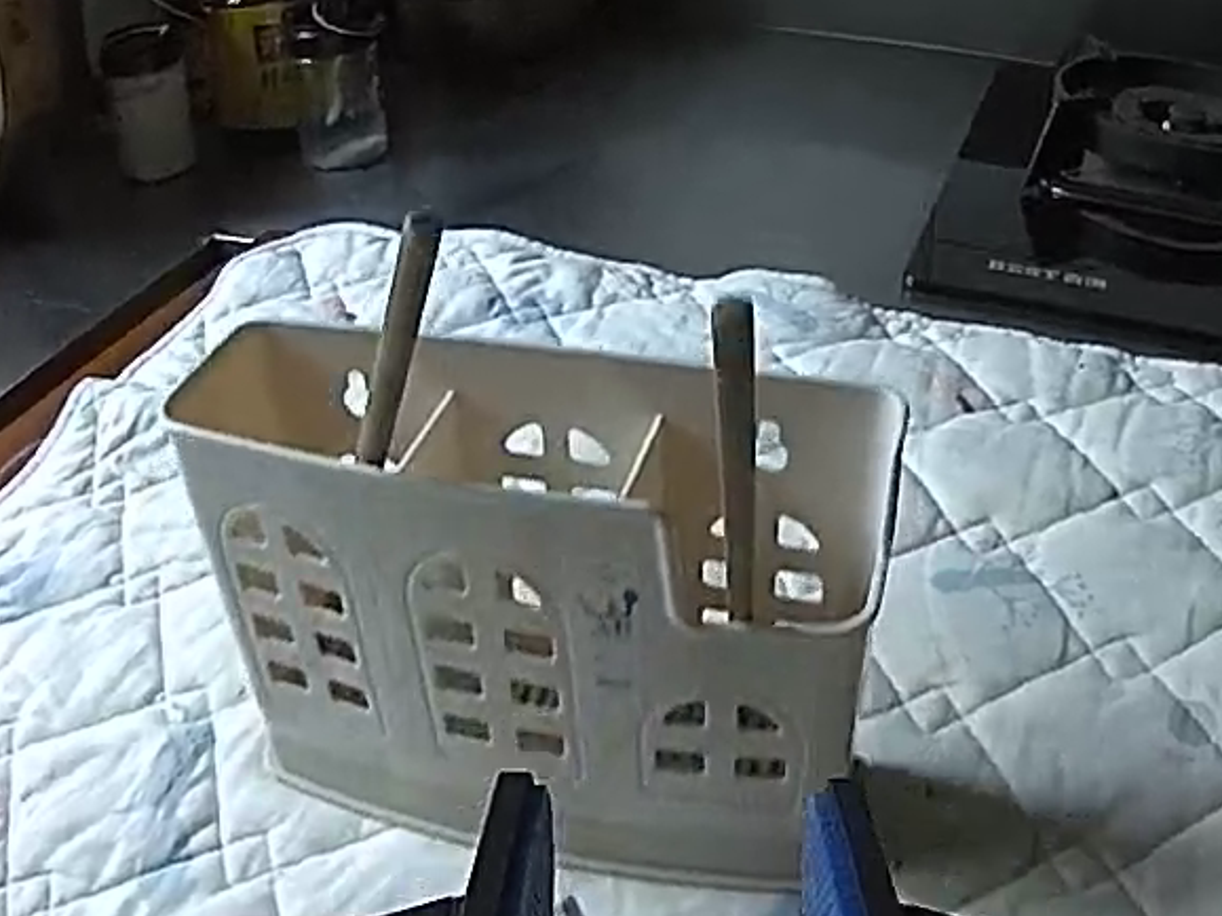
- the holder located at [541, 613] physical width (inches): 5
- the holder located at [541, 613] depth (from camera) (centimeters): 33
